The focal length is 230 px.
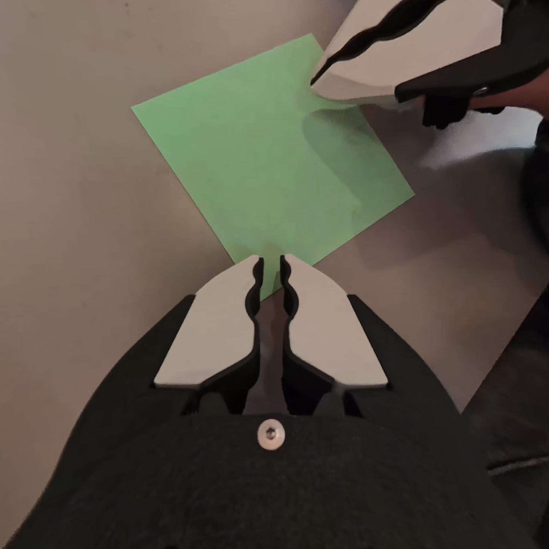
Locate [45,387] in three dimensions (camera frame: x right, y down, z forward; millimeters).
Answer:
(-127, 63, 128)

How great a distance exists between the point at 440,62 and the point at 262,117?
0.11 metres

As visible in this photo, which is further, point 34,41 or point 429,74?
point 34,41

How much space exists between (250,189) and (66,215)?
0.11m

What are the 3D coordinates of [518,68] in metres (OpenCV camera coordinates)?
(0.102, -0.086, 0.096)

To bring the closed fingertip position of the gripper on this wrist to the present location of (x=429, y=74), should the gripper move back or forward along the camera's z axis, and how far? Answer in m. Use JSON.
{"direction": "back", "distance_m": 0.032}

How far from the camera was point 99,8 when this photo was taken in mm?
153

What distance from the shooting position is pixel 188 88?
0.16 metres

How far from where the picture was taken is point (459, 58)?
0.344 feet

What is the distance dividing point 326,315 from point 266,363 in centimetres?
8.5

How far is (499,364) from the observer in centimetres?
20.1

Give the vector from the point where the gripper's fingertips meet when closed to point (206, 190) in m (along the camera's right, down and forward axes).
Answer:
(-0.045, -0.047, 0.013)

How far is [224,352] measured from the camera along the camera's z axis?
0.07 meters

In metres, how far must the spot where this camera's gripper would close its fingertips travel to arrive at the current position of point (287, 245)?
0.03

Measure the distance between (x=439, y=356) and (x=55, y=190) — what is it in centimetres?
28.7

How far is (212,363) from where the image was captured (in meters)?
0.07

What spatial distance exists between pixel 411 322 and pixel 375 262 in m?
0.05

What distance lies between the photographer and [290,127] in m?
0.17

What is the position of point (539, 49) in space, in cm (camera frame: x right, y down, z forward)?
(10.6, -9.0, 9.3)

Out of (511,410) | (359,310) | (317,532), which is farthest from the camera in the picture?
(511,410)

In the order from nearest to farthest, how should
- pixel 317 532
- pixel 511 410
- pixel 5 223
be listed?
pixel 317 532 → pixel 5 223 → pixel 511 410

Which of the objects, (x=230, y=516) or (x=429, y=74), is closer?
(x=230, y=516)

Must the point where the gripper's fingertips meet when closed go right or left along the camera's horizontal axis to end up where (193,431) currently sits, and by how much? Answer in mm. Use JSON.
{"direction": "left", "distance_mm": 16}

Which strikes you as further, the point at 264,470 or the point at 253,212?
the point at 253,212

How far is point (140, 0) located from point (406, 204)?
9.51 inches

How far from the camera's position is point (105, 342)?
0.14 m

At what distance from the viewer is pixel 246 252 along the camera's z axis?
0.16 meters
